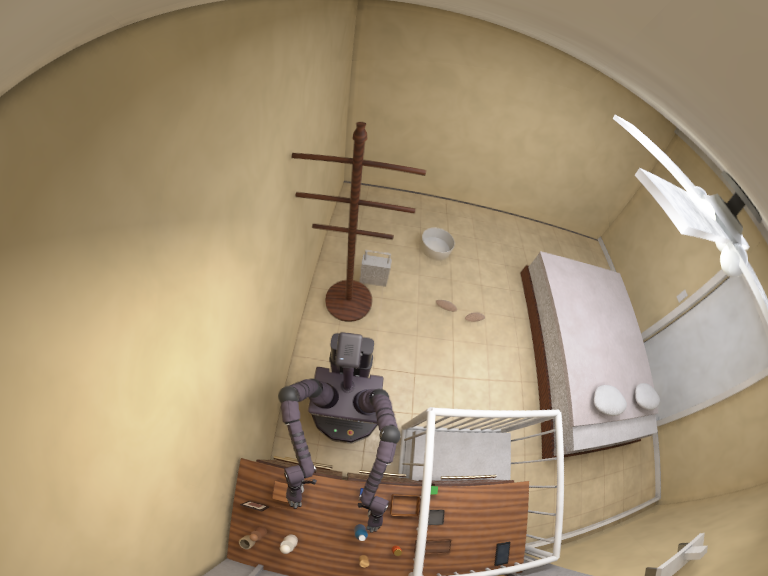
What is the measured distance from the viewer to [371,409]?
161.2cm

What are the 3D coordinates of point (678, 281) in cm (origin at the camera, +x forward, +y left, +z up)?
(254.4, -409.3, 9.0)

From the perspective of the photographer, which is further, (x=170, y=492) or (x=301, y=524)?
(x=301, y=524)

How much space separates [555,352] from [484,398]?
2.949 ft

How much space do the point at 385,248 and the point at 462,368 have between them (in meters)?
1.70

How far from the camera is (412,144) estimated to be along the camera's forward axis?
361.9cm

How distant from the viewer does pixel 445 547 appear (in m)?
1.21

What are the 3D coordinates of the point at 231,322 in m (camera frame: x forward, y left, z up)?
(1.276, 0.744, -0.168)

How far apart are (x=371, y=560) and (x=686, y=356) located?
4308mm

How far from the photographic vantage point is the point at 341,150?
348.4 centimetres

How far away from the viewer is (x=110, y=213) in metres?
0.46

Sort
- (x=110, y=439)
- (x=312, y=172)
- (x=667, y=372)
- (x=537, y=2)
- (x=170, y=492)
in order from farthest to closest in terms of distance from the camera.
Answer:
(x=667, y=372) > (x=312, y=172) > (x=170, y=492) > (x=110, y=439) > (x=537, y=2)

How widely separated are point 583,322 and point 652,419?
159.0 centimetres

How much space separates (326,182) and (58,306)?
9.600 ft

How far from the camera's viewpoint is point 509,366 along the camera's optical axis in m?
2.87

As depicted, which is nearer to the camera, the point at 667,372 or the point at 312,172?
the point at 312,172

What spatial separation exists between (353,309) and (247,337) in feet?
5.04

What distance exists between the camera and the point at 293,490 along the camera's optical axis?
1.04 m

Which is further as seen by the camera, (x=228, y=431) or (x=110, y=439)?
(x=228, y=431)

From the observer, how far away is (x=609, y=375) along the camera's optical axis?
234.2 cm

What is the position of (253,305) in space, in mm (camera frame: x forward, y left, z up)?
(1547, 747, -100)

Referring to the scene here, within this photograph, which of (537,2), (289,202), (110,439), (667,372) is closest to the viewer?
(537,2)

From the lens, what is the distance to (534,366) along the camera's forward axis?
289.5 centimetres
